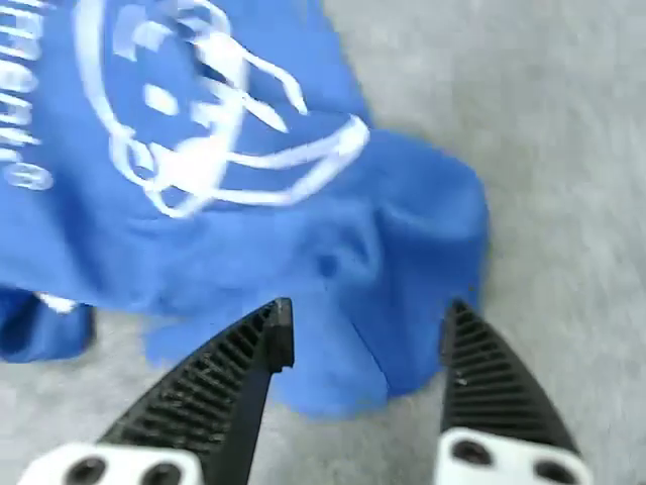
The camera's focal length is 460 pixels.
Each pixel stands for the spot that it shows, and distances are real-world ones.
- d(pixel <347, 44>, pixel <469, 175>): 9.9 centimeters
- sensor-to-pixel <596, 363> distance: 23.4 centimeters
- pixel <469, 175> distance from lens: 24.4 centimeters
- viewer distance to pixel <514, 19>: 25.7 centimeters
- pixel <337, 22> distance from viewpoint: 25.9 centimeters
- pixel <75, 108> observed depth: 25.1 centimeters
